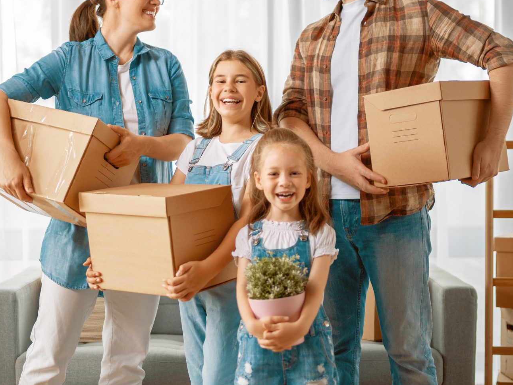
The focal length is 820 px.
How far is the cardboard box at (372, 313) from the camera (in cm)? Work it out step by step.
Edges: (370, 284), (367, 340)
Physical span ≈ 20.4 cm
Apparent span = √((370 - 367)² + (340 - 284)²) = 56 px
Distance from the camera = focal length × physical span / apparent span = 820 × 20.4 / 56 = 298.7 cm
